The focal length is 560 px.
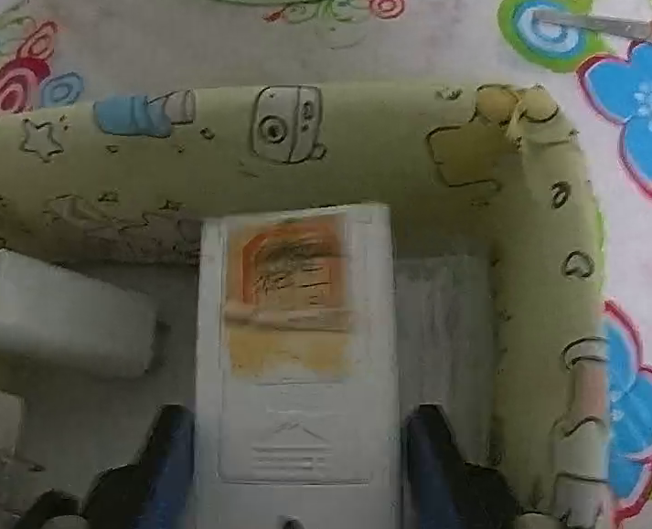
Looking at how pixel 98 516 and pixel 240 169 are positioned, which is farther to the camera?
pixel 240 169

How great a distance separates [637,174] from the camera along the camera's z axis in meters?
0.209

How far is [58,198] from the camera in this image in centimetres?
15.1

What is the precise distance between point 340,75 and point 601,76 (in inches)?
4.75

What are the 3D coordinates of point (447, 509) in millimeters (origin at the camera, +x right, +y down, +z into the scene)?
(20, 40, 86)

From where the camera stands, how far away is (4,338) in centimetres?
14.0

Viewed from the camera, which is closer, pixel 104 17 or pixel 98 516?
pixel 98 516

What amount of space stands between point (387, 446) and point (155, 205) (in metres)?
0.094

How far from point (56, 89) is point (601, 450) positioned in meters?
0.282

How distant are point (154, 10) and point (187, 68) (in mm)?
52

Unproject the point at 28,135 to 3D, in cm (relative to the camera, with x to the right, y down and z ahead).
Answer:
(-7.8, -3.4, 13.1)

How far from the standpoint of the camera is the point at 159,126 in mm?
126

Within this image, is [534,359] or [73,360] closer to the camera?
[534,359]

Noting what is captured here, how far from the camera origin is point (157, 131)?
127 millimetres

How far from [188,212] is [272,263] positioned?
55 millimetres

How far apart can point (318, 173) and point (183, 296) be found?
9.0cm

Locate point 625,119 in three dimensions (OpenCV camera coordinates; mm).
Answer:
(133, -65, 219)

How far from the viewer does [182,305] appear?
7.91 inches

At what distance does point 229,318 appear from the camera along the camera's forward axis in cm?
11.0

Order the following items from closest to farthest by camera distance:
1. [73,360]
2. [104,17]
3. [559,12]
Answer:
[73,360] < [559,12] < [104,17]

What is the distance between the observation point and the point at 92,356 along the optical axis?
0.525 feet

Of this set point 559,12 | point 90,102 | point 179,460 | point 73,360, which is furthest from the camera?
point 559,12

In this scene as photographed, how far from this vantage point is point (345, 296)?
0.365ft
